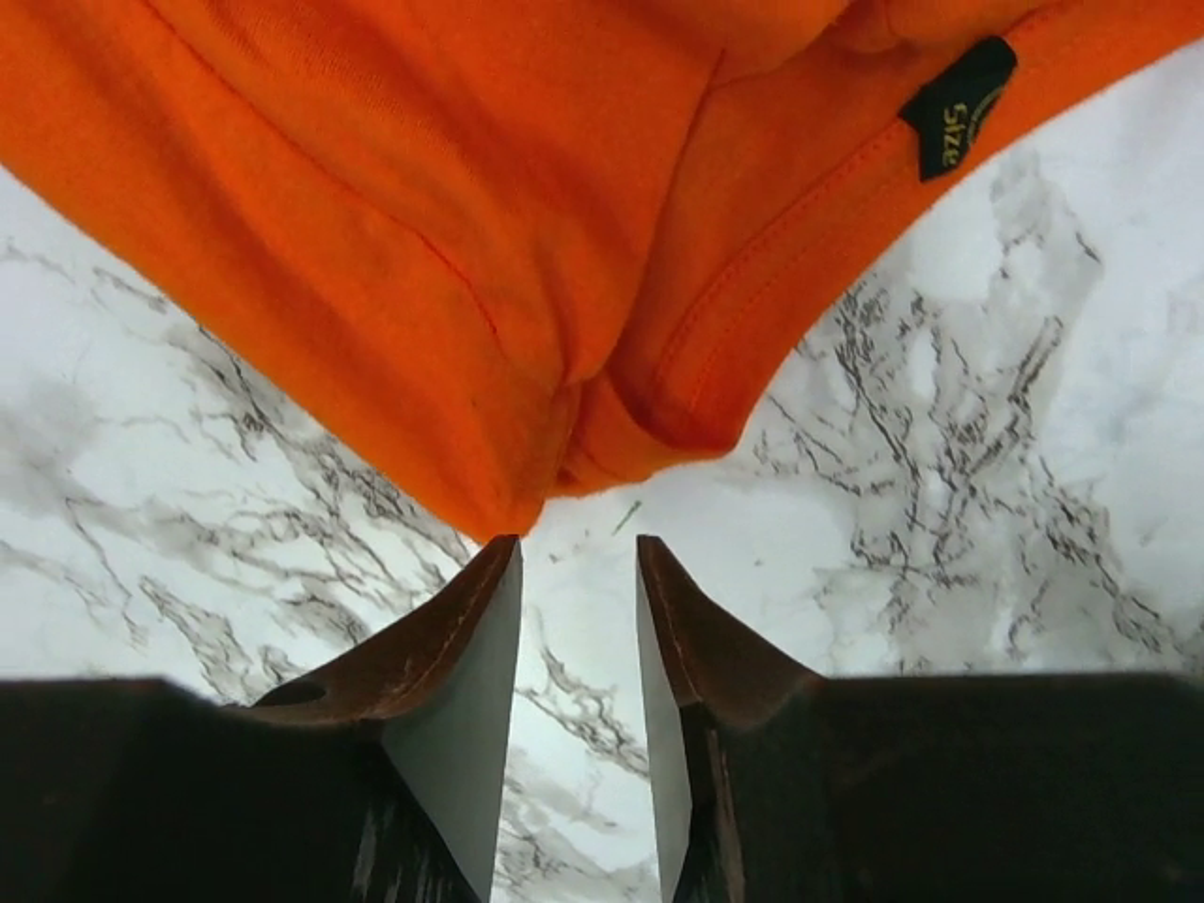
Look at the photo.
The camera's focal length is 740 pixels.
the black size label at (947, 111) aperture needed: 11 millimetres
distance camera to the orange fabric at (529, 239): 128 millimetres
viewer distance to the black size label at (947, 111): 119 millimetres
